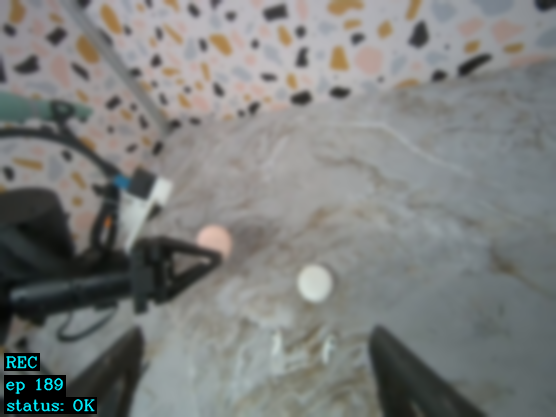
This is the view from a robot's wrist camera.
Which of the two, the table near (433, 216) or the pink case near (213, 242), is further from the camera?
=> the table
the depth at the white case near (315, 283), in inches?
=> 13.3 inches
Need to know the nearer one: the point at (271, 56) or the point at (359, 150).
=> the point at (359, 150)
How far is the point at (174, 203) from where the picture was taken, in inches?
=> 23.1 inches
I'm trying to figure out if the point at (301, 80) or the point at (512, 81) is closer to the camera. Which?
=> the point at (512, 81)
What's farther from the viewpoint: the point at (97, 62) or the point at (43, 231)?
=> the point at (97, 62)
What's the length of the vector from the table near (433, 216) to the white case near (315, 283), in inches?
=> 7.6 inches
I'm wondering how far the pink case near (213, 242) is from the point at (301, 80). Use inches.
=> 19.0 inches
